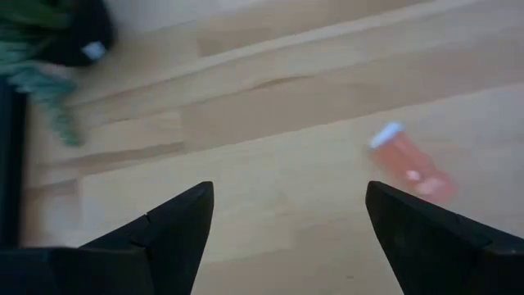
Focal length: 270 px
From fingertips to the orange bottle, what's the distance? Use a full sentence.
The straight-line distance between the gripper tips and the orange bottle is 14.6 cm.
